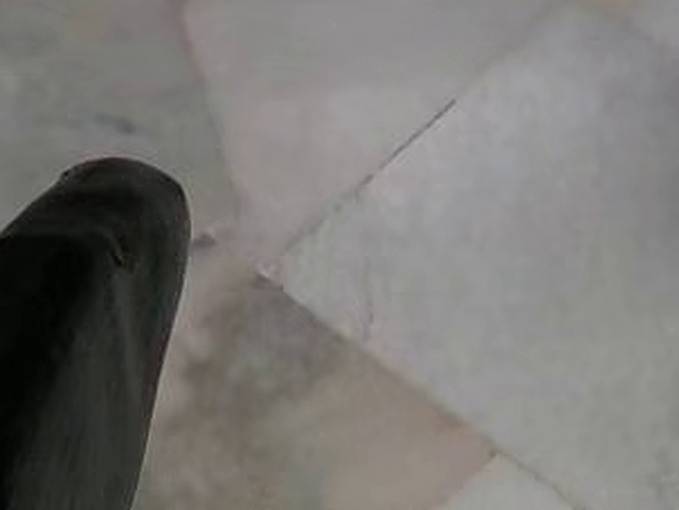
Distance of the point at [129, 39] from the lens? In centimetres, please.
About 74.6 cm.
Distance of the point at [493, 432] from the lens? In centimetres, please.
About 69.8 cm.
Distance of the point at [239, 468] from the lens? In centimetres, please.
About 78.3 cm.
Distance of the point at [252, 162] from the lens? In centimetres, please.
About 72.7 cm.
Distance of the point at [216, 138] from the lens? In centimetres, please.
About 73.5 cm.
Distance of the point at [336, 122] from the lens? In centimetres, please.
About 69.5 cm.
